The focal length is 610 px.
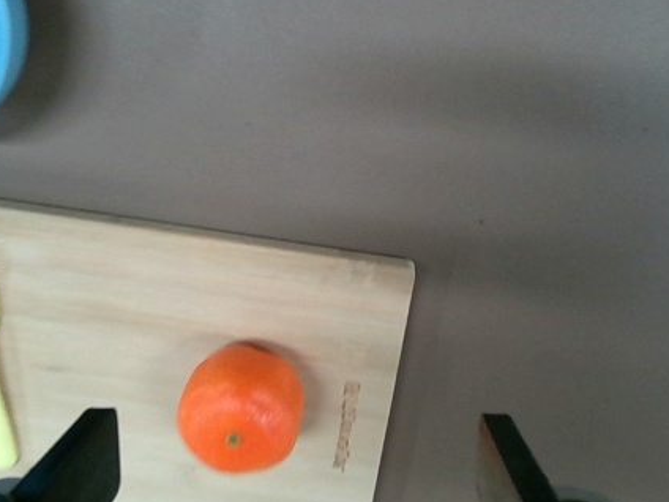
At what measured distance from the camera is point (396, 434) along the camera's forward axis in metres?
0.428

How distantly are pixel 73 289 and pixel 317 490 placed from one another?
21.3 centimetres

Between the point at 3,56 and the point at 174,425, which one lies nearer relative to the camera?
the point at 3,56

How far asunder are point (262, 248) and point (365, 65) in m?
0.123

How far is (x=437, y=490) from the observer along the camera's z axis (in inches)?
17.41

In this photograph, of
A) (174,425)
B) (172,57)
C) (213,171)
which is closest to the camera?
(172,57)

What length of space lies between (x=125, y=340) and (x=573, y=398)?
29.6 cm

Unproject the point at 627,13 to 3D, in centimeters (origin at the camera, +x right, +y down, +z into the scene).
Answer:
(16.0, -13.0, 32.4)

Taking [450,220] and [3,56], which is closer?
[3,56]

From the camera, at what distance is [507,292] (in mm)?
386

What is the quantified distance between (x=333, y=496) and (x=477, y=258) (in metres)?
0.196

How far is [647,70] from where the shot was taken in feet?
1.096

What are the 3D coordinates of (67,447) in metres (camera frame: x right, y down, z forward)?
(-0.057, 0.041, 0.131)

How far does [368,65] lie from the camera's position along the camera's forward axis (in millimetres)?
341

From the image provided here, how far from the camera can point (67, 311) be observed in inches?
15.41

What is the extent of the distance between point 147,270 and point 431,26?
222 millimetres

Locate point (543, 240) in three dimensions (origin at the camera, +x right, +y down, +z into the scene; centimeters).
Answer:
(12.8, -0.7, 37.2)

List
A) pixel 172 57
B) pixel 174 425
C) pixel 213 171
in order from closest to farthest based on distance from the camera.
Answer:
1. pixel 172 57
2. pixel 213 171
3. pixel 174 425

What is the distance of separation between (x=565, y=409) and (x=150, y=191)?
30.6 centimetres

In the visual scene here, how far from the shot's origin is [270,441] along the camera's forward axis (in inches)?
13.89

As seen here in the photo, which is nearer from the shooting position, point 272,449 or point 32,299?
point 272,449

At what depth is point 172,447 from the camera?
426 mm

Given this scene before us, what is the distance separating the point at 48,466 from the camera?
124mm
